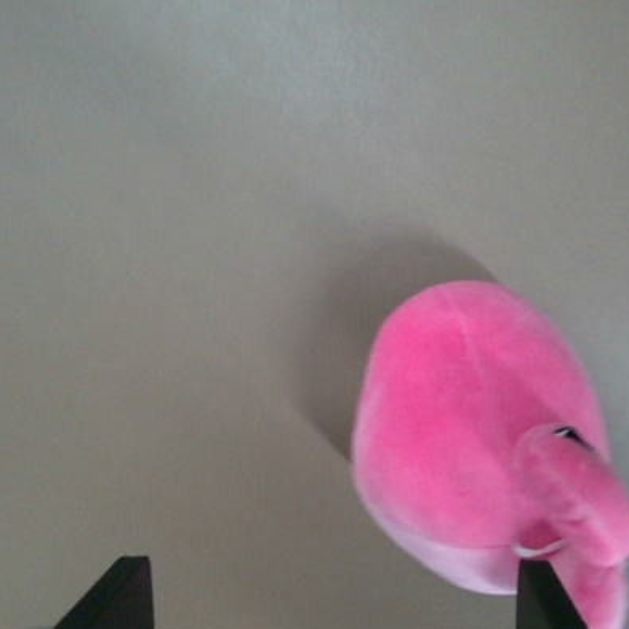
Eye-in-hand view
Hey, is the plush within 20 cm of your fingertips right now?
yes
